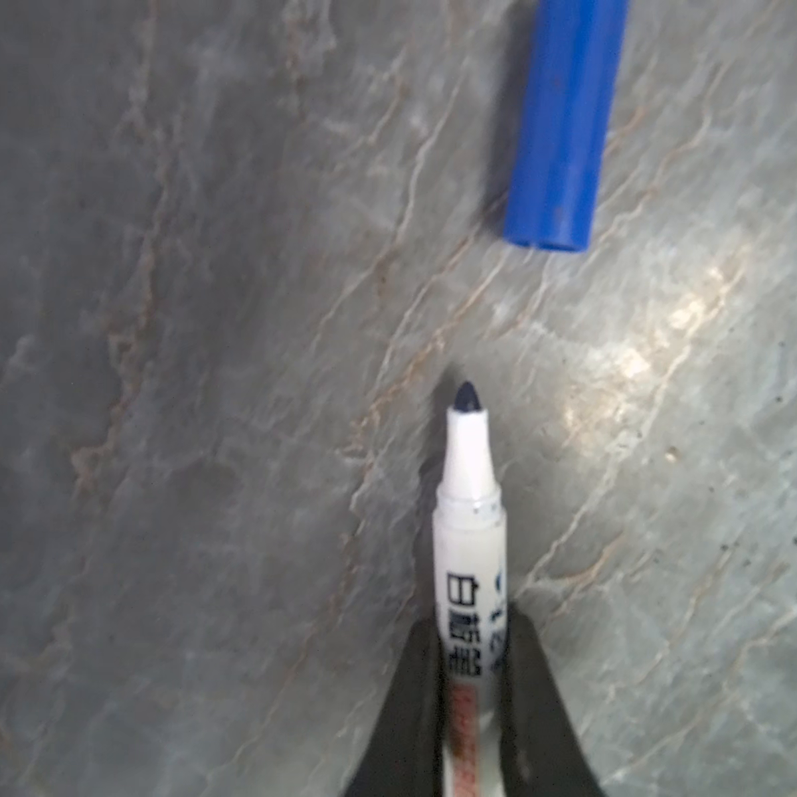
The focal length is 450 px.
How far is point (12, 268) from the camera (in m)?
0.078
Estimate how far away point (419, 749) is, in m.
0.066
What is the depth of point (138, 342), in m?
0.082
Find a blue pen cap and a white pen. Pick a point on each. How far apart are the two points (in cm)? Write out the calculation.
Blue pen cap: pixel (580, 28), depth ≈ 6.3 cm
White pen: pixel (469, 519), depth ≈ 7.7 cm
Gap in the image plane ≈ 7.0 cm
Depth gap = 7.7 - 6.3 = 1.4 cm
Straight-line distance = √(gap in the image plane² + depth gap²) = √(7.0² + 1.4²) = 7.1 cm
